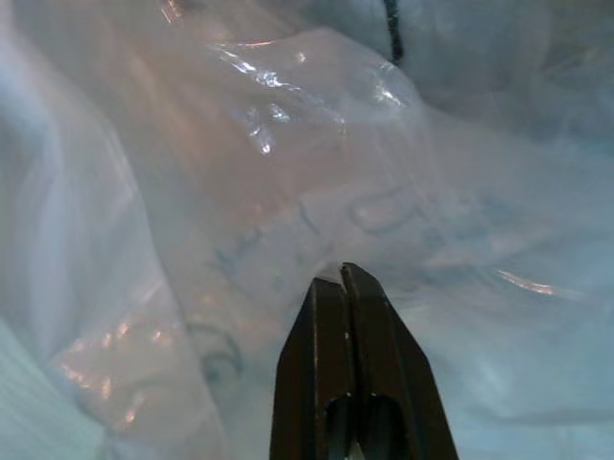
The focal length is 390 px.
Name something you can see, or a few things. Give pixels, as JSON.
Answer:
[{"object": "plastic sheet", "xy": [289, 172]}]

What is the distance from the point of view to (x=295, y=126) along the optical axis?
0.423 ft

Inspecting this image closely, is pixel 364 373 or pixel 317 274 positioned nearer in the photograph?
pixel 364 373

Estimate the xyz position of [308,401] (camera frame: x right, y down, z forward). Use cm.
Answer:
(0.0, 2.9, 6.3)

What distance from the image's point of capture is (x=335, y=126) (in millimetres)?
130

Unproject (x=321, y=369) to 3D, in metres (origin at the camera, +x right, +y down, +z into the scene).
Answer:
(0.002, 0.025, 0.068)

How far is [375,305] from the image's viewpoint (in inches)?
3.18

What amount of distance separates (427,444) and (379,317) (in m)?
0.025

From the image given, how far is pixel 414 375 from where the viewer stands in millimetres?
70

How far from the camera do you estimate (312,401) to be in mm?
63

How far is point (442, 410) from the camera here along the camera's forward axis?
0.209 ft

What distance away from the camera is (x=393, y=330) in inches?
3.01

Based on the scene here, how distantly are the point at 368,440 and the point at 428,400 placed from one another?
0.013m

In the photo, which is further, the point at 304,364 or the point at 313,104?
the point at 313,104

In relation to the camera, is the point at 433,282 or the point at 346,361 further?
the point at 433,282

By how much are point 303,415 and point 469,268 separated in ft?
0.292

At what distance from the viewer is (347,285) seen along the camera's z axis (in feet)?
0.292

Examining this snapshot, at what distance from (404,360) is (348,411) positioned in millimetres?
15
